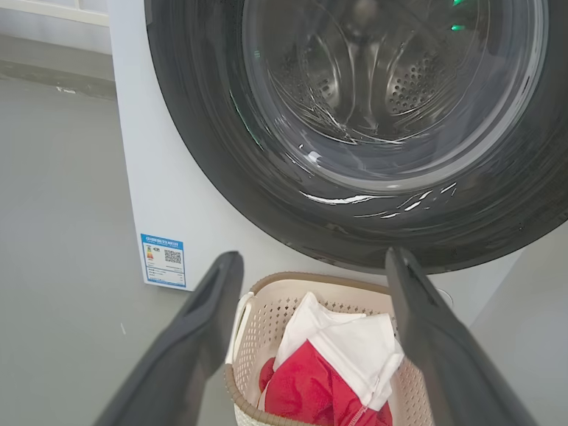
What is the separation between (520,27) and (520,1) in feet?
0.09

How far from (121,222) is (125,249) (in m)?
0.08

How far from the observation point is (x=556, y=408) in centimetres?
57.8

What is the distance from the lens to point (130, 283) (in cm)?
62.9

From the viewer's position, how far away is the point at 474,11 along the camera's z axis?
14.54 inches

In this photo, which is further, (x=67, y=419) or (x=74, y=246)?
(x=74, y=246)

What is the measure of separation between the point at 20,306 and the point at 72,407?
0.634ft

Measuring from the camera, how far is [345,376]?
45.0 cm

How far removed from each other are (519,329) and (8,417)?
88.7cm

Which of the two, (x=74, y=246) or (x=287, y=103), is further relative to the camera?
(x=74, y=246)

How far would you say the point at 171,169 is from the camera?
507 millimetres

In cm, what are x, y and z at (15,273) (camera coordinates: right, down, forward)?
(-42.8, 9.8, 60.8)

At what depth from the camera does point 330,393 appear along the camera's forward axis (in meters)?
0.45

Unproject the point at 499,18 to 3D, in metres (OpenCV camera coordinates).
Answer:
(0.234, -0.214, 0.365)

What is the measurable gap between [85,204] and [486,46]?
0.75m

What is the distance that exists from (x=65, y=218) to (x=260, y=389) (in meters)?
0.49

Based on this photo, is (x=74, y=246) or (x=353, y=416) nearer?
(x=353, y=416)

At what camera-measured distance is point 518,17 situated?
0.35 m

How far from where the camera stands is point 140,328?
56.7 cm

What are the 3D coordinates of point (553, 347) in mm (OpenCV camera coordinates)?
(579, 291, 690)

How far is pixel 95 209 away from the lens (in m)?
0.75
